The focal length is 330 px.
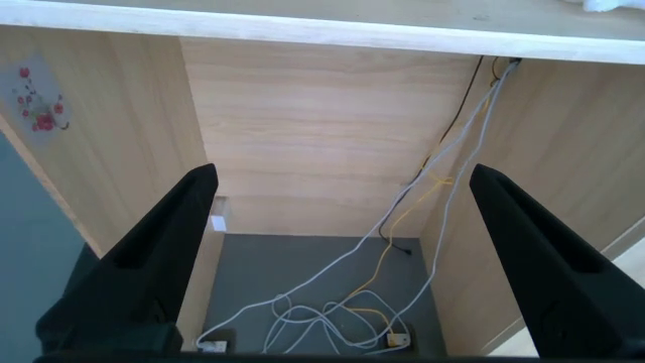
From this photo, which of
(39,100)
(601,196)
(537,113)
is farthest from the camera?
(537,113)

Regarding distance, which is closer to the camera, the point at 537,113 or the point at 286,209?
the point at 537,113

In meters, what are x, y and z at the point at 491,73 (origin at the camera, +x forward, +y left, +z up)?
(0.844, -0.416, 0.309)

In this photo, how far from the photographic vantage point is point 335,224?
1.309 m

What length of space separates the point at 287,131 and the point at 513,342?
800mm

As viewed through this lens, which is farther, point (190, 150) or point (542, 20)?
point (190, 150)

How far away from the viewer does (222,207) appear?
1.111 m

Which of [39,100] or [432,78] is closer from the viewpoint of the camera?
[39,100]

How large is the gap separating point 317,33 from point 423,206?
1080mm

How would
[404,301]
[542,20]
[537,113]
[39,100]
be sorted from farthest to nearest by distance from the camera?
[404,301] → [537,113] → [39,100] → [542,20]

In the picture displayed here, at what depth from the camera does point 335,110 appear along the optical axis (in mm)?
932

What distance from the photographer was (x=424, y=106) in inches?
36.63

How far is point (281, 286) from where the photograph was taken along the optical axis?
1.209m

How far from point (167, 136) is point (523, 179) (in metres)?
0.813

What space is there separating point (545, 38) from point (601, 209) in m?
0.505

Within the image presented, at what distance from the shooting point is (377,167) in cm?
109.5

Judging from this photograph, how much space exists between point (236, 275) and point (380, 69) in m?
0.847

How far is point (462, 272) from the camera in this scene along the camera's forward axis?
3.418ft

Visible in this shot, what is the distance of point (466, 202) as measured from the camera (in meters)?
1.018

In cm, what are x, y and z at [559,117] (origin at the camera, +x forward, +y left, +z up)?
(67.6, -46.8, 15.9)

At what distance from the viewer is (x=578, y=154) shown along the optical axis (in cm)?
63.4

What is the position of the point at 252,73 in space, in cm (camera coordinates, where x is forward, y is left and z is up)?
(84.1, 18.2, 30.8)

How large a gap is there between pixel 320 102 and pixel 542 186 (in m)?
0.559
